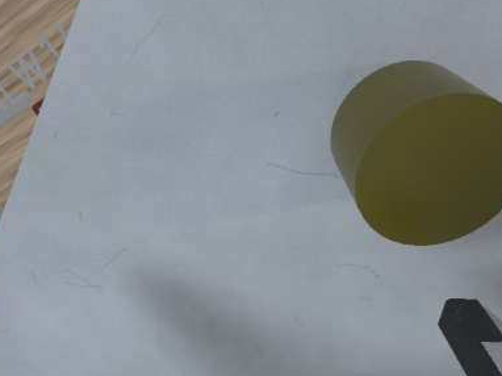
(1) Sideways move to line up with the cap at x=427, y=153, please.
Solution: Around 5.0 cm to the right.
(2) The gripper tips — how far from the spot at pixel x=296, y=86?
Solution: About 6.8 cm.
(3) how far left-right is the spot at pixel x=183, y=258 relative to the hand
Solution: Something like 1.0 cm to the left.
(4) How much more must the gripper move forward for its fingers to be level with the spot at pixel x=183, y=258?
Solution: Roughly 5.2 cm ahead of the tips.
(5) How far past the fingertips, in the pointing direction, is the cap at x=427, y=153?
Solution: 1.9 cm from the fingertips.
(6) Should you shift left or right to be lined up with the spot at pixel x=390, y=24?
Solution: right
